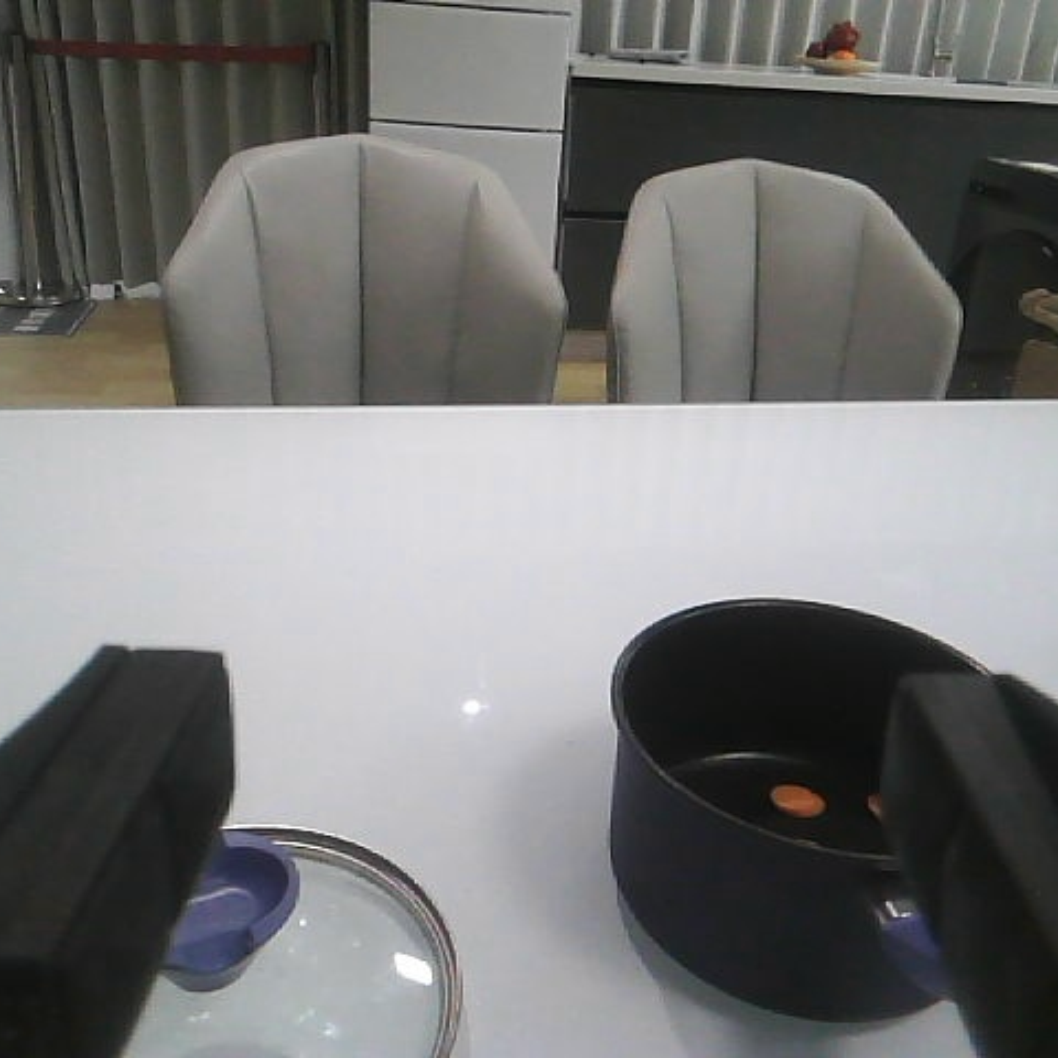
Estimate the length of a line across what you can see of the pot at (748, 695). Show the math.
Real size ≈ 17.5 cm
Edge pixels: (754, 1002), (807, 602)
Size in pixels = √((807 − 754)² + (1002 − 602)²) = 403 px
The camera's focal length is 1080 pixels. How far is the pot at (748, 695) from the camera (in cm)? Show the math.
Distance = focal length × real size ÷ size in pixels = 1080 × 17.5 ÷ 403 = 46.9 cm
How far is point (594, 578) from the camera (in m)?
0.699
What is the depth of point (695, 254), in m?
1.424
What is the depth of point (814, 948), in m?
0.378
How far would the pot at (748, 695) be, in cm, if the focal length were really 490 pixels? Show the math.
Distance = focal length × real size ÷ size in pixels = 490 × 17.5 ÷ 403 = 21.3 cm
